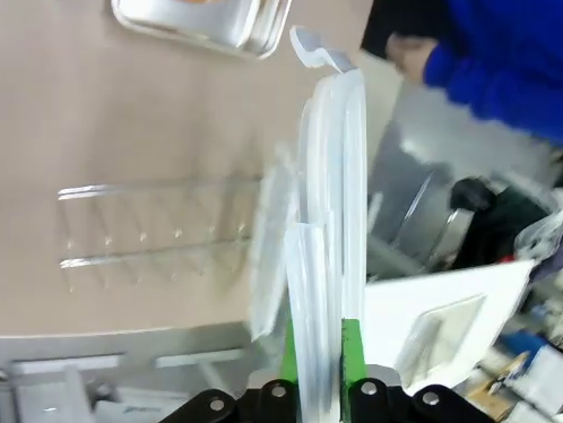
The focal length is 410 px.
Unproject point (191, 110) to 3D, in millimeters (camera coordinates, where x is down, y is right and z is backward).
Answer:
(-118, -105, -460)

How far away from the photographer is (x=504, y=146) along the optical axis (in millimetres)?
2685

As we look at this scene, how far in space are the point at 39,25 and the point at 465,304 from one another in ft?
4.055

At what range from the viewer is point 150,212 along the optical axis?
48.2cm

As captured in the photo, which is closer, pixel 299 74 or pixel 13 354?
pixel 299 74

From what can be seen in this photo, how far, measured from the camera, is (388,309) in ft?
2.883

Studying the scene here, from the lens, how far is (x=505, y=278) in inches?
50.45

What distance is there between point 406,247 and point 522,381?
144.7 centimetres

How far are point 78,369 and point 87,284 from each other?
4.251ft

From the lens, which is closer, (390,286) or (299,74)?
(299,74)

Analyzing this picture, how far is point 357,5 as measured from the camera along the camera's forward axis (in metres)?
0.517

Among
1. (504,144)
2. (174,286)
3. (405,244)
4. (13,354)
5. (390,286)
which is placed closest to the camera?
(174,286)

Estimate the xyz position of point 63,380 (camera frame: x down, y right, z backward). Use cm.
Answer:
(67.0, -87.9, -138.8)

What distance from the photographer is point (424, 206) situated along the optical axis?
92.86 inches

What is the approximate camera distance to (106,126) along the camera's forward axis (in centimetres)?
41.2

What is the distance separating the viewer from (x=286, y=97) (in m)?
0.521

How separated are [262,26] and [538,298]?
15.973ft

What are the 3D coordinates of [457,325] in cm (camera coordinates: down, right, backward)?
(35.5, 54.9, -117.0)

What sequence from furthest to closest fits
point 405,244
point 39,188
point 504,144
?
point 504,144, point 405,244, point 39,188

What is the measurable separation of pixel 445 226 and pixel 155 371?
1992 mm

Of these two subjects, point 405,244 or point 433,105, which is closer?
point 433,105

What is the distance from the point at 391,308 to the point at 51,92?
79.1cm

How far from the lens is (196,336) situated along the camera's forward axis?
181.9cm
